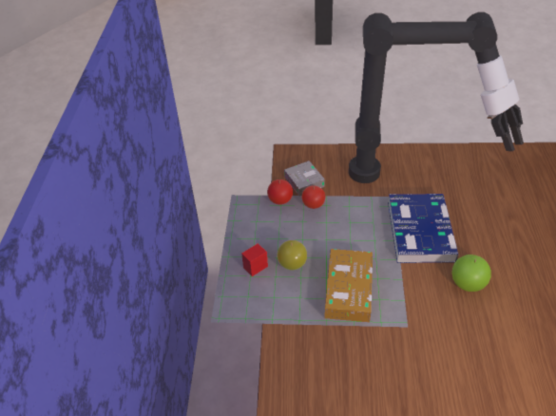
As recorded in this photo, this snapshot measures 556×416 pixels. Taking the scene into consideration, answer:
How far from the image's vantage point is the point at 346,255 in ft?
4.471

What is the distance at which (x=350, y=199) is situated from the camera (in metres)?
1.549

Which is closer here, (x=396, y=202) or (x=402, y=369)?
(x=402, y=369)

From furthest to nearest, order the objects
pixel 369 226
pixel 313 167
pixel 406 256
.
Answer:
pixel 313 167, pixel 369 226, pixel 406 256

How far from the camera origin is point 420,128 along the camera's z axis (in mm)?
2715

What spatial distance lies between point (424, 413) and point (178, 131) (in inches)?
39.44

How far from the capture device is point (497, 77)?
1409 mm

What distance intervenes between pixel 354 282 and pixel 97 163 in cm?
60.9

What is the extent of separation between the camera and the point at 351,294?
1.284m

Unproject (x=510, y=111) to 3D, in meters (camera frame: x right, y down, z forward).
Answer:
(0.583, -0.241, 1.466)

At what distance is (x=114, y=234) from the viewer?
112.5cm

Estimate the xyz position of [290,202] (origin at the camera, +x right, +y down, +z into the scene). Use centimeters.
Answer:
(3.3, -1.4, 155.0)

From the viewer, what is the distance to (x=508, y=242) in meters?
1.424

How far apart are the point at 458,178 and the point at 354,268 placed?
463 mm

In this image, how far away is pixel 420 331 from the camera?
125.7 centimetres

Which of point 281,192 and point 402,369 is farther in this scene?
point 281,192

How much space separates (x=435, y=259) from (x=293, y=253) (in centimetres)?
34.1
